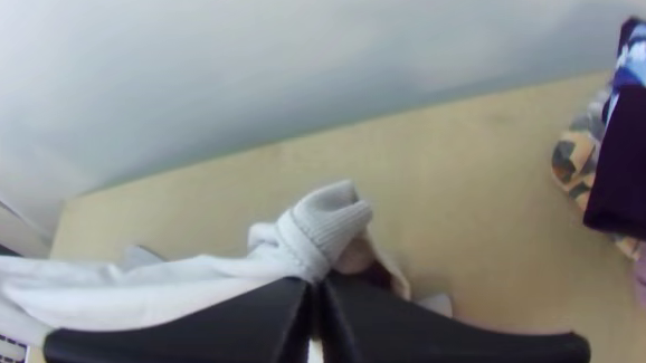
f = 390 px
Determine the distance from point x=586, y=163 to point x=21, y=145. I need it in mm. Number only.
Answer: 913
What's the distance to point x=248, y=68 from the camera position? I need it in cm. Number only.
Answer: 47.3
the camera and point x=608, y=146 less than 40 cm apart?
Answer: yes
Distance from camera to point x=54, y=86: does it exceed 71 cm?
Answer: no
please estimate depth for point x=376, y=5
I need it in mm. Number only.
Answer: 390
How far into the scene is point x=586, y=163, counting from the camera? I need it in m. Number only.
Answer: 0.277
